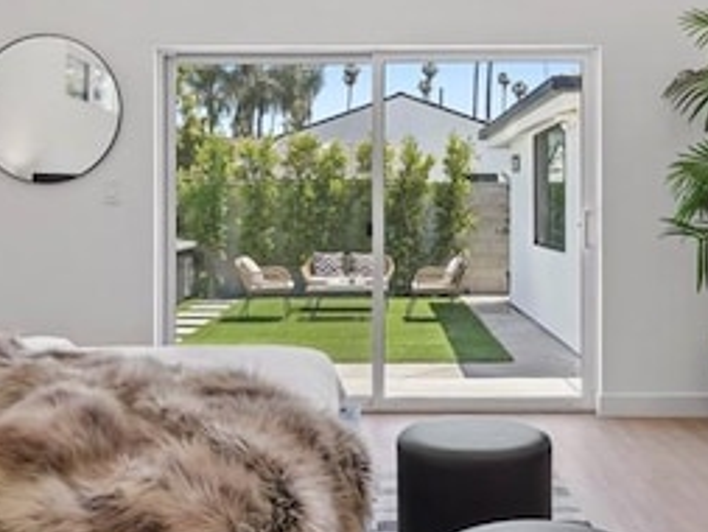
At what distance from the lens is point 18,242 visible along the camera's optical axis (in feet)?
15.9

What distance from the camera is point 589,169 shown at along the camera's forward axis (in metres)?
4.80

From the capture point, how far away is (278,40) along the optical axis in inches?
185

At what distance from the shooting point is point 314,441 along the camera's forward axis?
6.23 ft

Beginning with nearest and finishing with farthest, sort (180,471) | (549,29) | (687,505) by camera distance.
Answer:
(180,471), (687,505), (549,29)

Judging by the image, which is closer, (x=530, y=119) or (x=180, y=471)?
(x=180, y=471)

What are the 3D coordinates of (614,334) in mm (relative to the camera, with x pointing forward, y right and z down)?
(4732, 1421, 367)

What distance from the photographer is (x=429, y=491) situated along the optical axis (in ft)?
8.27

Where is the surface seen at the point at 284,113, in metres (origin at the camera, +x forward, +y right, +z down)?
(4.89, -0.39, -0.86)

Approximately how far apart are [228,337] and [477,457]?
2763 mm

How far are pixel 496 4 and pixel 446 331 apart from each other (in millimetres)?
1846

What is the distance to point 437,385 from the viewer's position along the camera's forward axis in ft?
16.4

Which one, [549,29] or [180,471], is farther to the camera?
[549,29]

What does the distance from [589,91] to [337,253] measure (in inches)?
65.9

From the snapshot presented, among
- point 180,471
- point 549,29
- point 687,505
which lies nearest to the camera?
point 180,471

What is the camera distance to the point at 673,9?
181 inches

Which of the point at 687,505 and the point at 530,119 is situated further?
the point at 530,119

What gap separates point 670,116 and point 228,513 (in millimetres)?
3939

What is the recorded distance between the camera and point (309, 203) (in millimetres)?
4925

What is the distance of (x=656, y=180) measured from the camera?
4.66 meters

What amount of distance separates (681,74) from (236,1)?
2432mm

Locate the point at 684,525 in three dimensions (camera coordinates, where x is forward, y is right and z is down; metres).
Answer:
(3.17, 1.20, 0.93)

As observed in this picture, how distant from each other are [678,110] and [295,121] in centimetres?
210
